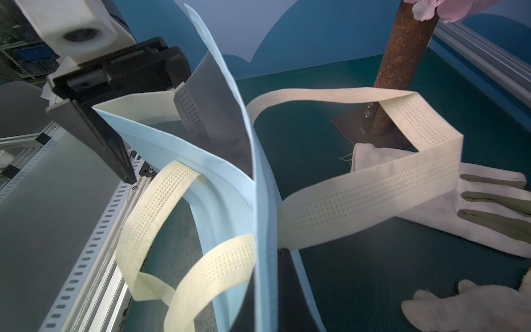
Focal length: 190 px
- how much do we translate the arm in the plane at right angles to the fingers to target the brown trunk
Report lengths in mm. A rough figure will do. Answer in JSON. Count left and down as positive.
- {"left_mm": -198, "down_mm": -114}
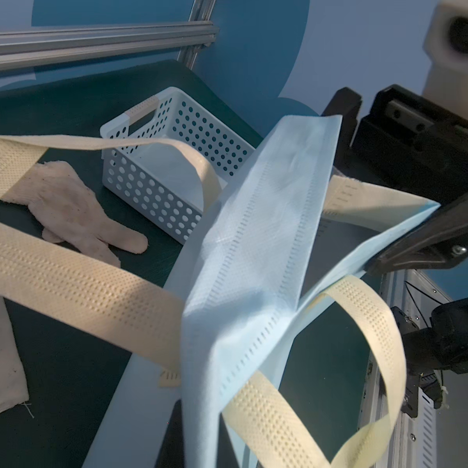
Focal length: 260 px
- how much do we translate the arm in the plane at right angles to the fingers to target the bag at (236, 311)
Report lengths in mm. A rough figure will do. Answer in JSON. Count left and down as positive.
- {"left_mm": -11, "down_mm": -34}
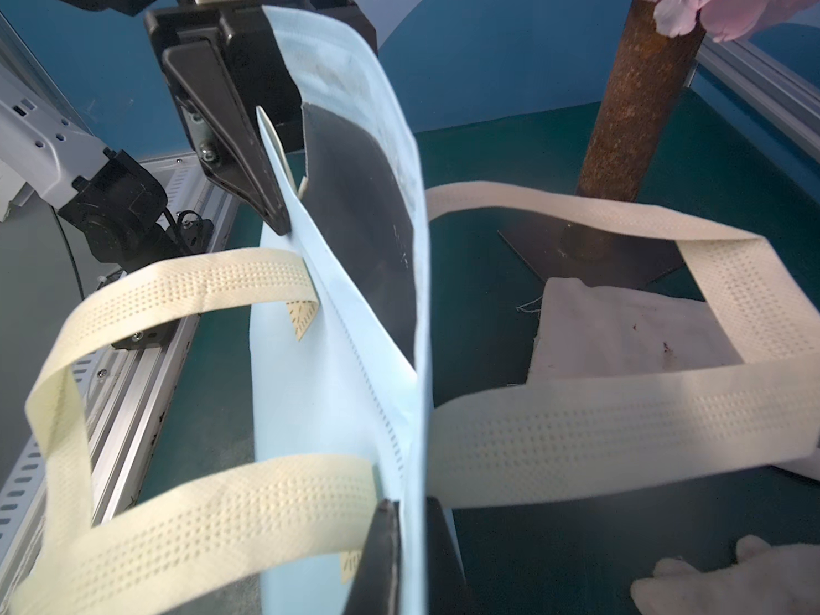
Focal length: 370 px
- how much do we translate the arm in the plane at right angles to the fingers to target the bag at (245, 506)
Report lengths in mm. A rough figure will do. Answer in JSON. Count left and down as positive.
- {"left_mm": 35, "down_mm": -9}
